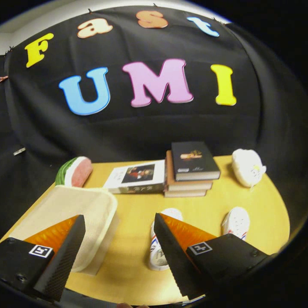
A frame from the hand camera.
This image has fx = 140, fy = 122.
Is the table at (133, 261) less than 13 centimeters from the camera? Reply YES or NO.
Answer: NO.
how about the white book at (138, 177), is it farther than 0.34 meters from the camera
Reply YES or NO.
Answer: YES.
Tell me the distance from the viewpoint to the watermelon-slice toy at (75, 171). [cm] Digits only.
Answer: 58.1
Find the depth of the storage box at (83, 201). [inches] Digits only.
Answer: 12.5
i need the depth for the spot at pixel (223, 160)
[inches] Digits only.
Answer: 29.8
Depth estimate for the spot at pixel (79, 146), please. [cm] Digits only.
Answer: 87.0
